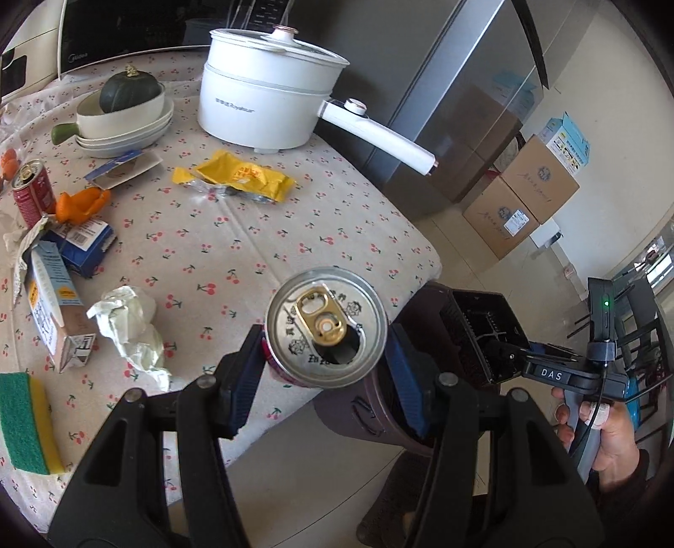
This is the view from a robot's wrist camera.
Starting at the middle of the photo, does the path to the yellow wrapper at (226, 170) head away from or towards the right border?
away from
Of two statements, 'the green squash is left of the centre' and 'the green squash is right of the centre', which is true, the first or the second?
the first
